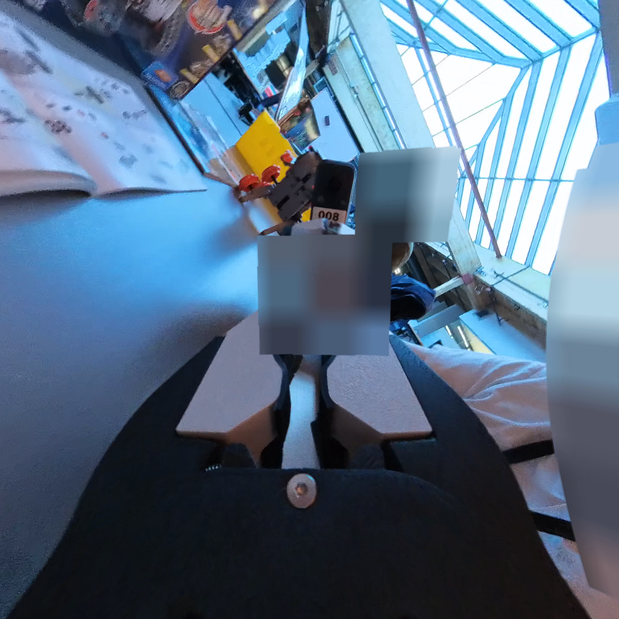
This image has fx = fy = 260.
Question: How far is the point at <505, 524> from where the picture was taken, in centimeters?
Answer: Approximately 4.9 cm

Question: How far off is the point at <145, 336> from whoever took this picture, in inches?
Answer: Approximately 5.8 in

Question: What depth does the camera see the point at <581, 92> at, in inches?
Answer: Approximately 161.7 in

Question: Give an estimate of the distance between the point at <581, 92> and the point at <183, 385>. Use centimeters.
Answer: Approximately 685.4 cm

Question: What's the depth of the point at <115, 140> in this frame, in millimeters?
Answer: Approximately 205 mm

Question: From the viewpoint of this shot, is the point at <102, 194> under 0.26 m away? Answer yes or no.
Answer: Yes

